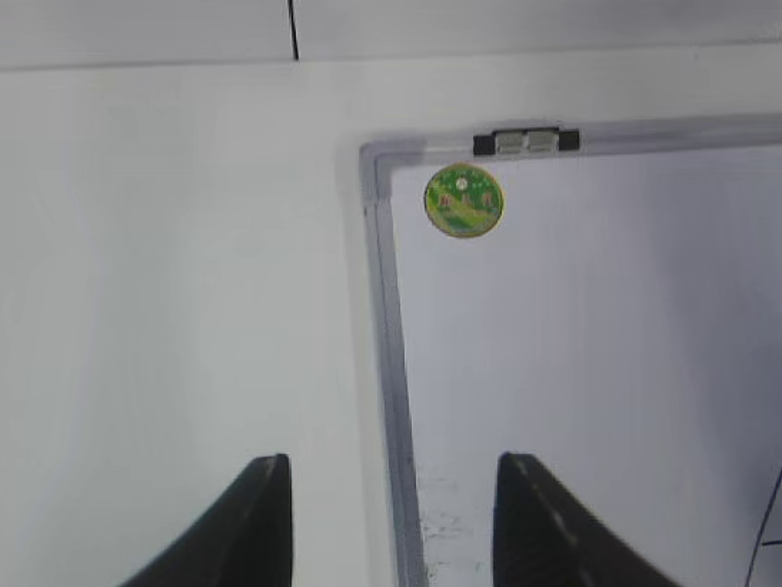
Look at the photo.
required lateral move for the round green sticker at [463, 198]: right
the small black-and-grey clip at [525, 141] relative to gripper: 4 inches right, then 1 inch up, then 16 inches forward
the blackboard at [596, 345] z-depth: 18 inches
the blackboard at [596, 345] left-right relation to gripper: right
the round green sticker at [463, 198] approach depth from the fingertips: 15 inches
